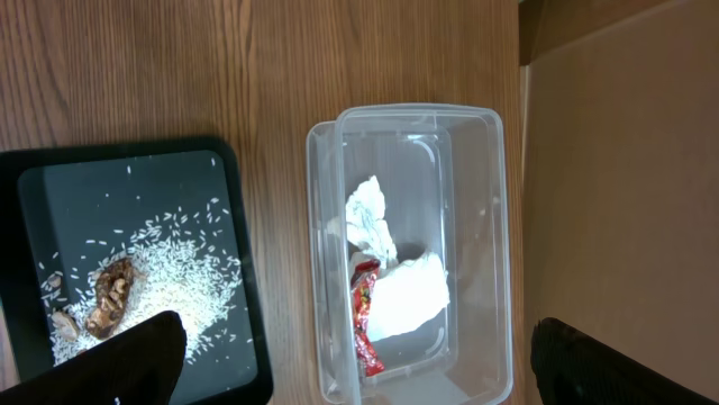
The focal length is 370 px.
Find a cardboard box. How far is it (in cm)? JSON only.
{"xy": [629, 169], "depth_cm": 43.4}
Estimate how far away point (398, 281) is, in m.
0.408
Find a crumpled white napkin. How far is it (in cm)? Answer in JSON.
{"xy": [410, 295], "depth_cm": 41.7}
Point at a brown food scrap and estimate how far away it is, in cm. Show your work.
Position in the image: (110, 295)
Edges: (98, 339), (121, 257)
Apparent size = sqrt((121 - 98)^2 + (339 - 257)^2) = 85 px
Real size: about 7.4 cm
Distance from the camera = focal length * real size / apparent size = 370 * 7.4 / 85 = 32.2 cm
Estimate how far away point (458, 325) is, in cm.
48.4
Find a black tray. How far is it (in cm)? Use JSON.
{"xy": [33, 192], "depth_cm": 30.8}
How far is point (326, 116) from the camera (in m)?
0.414
